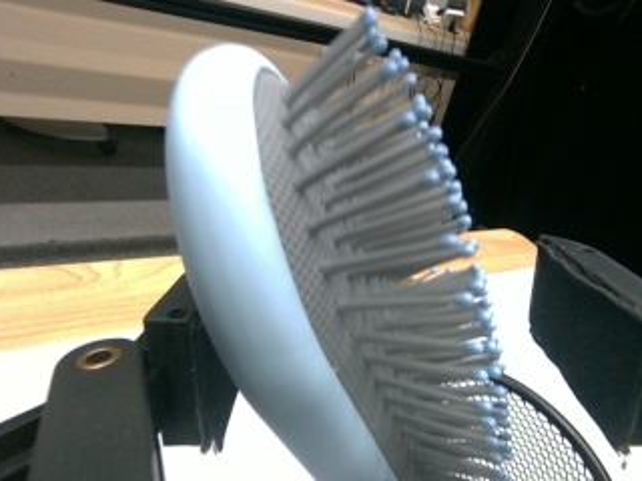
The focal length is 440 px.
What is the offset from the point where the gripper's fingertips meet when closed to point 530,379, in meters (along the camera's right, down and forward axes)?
(0.141, 0.098, 0.204)

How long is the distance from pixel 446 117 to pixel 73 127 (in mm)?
1307

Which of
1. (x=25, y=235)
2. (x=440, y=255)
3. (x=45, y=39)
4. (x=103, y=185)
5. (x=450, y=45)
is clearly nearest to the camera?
(x=440, y=255)

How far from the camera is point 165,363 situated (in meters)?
0.070

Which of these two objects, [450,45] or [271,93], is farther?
[450,45]

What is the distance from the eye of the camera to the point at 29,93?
1.102 meters

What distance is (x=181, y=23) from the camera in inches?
44.39

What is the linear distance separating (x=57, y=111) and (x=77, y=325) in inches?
42.14

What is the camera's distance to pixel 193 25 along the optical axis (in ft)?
3.739

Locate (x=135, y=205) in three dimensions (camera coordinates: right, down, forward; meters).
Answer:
(-0.612, -0.117, 1.489)

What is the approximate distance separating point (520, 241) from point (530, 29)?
2.942 ft

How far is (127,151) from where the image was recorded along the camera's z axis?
1.754 m

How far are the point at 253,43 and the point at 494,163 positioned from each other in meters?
0.824

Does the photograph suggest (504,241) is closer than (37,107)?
Yes

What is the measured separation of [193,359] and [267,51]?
1.310 meters

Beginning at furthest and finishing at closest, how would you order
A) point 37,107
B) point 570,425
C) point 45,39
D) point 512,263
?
point 37,107, point 45,39, point 512,263, point 570,425

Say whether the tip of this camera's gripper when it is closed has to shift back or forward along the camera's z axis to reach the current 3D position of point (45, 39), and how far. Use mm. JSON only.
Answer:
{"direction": "forward", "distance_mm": 931}

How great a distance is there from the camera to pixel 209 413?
74mm

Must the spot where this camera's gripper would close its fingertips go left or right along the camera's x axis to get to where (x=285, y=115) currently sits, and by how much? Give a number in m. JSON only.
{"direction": "left", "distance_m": 0.022}

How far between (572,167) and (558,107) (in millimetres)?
196

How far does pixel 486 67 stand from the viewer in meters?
1.199

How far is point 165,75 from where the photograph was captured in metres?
1.192

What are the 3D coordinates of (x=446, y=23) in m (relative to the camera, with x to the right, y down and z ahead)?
(0.442, -0.765, 1.493)

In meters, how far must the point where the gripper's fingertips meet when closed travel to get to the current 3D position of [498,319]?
0.297

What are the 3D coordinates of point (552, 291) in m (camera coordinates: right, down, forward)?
(0.049, 0.011, 0.089)

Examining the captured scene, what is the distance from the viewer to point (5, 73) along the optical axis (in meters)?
1.058

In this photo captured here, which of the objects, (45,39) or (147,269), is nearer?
(147,269)
